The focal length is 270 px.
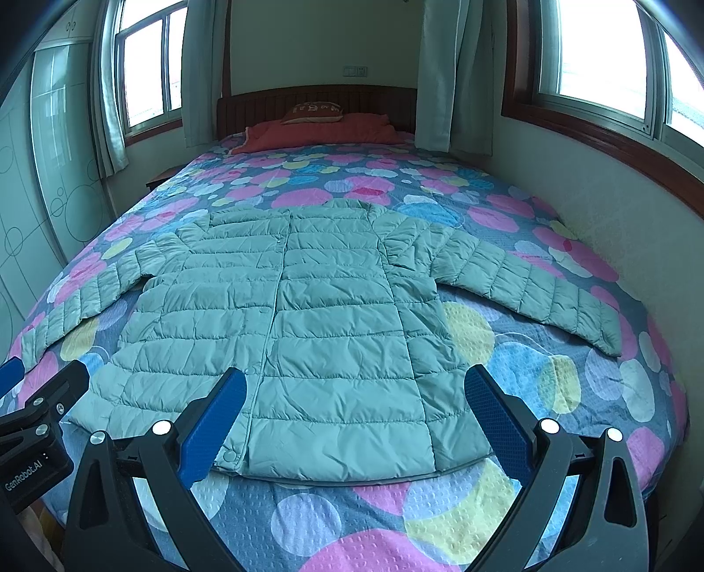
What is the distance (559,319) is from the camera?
30.5cm

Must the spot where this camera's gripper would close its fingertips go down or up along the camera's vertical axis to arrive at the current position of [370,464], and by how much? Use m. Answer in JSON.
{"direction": "down", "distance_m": 0.094}

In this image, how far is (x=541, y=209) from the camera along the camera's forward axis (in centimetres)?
64.3

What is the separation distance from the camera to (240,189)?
731mm

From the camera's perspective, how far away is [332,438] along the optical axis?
7.70 inches

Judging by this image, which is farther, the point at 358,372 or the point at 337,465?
the point at 358,372

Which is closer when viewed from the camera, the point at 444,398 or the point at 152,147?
the point at 444,398

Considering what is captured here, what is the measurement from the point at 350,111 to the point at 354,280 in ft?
5.631

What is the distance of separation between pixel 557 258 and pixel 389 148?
1.013 metres

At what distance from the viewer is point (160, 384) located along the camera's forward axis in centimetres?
21.7

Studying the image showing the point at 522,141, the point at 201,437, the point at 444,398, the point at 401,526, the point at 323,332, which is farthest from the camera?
the point at 522,141

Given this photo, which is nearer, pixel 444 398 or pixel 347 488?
pixel 347 488

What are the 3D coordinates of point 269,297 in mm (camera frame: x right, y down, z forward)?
(-111, 2, 334)

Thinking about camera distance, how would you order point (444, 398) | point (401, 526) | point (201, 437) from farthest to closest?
point (444, 398) > point (401, 526) > point (201, 437)

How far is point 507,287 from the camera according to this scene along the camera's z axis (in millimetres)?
358

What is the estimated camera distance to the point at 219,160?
1.131 m

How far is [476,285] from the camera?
36.0 centimetres

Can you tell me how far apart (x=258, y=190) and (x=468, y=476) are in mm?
796

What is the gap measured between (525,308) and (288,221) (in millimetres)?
439

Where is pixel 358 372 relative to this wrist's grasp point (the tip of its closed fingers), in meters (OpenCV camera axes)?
(0.001, 0.039, 0.128)

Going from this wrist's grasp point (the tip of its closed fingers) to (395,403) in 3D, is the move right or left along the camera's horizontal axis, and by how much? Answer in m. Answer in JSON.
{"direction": "right", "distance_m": 0.034}

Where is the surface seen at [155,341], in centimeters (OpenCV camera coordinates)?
(-24.9, 5.6, 26.4)

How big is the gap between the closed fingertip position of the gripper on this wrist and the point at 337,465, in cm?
10.3

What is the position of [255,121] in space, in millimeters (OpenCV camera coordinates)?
(-702, -1210, 1494)

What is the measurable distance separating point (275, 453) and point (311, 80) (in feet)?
6.788

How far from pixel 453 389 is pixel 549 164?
0.807 meters

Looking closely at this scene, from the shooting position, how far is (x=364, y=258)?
1.394 feet
